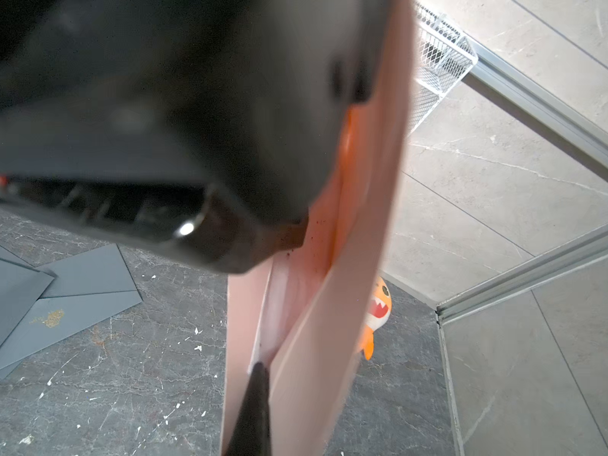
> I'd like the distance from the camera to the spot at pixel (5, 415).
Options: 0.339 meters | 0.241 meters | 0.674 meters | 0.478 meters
0.241 meters
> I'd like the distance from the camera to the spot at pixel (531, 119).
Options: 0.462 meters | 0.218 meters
0.462 meters
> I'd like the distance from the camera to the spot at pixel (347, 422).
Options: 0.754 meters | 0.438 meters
0.438 meters
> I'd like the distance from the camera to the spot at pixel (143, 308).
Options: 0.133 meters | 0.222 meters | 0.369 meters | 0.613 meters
0.369 meters
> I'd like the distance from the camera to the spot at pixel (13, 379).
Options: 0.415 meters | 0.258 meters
0.258 meters
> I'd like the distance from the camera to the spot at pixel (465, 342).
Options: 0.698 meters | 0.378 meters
0.698 meters
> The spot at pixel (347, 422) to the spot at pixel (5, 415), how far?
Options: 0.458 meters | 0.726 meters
0.458 meters
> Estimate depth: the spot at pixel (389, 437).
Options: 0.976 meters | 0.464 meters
0.464 meters
